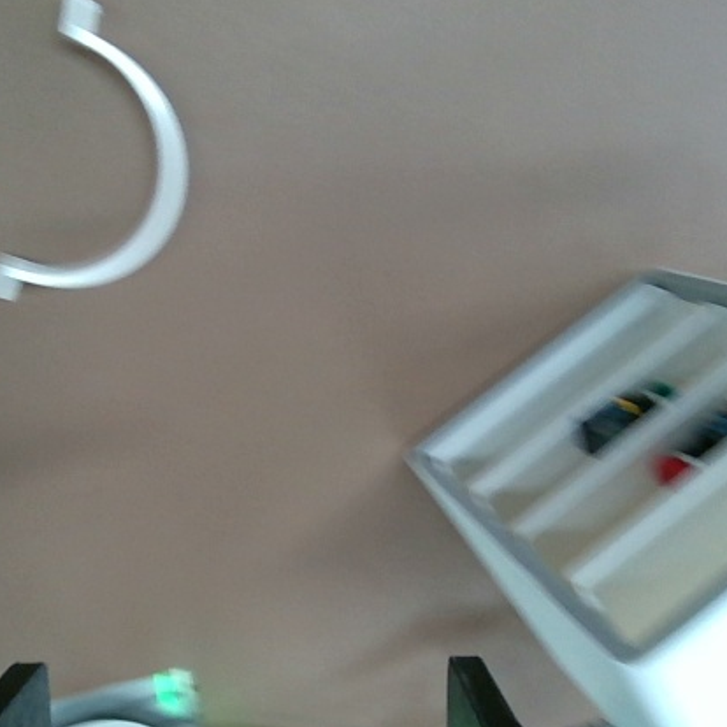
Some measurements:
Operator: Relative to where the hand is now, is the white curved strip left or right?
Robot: Confirmed: left.
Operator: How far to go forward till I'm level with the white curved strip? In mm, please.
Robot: 277 millimeters from the fingertips.
